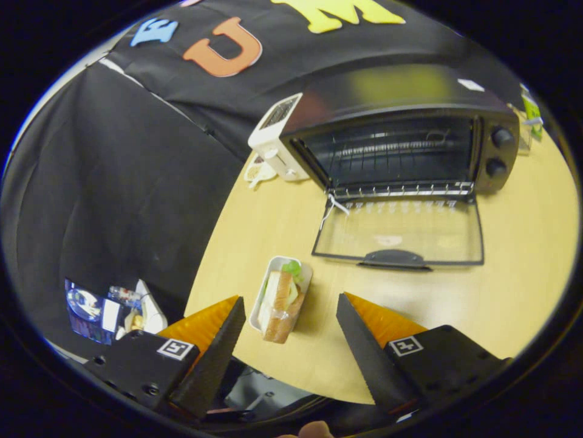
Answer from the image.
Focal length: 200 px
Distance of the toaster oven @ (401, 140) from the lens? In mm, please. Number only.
300
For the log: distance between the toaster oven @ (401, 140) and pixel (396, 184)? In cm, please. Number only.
11.2
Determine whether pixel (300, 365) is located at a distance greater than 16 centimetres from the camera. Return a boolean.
true
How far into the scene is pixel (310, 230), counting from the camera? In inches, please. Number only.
15.5
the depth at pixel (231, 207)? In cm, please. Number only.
60.8
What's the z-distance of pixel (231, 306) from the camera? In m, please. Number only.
0.119
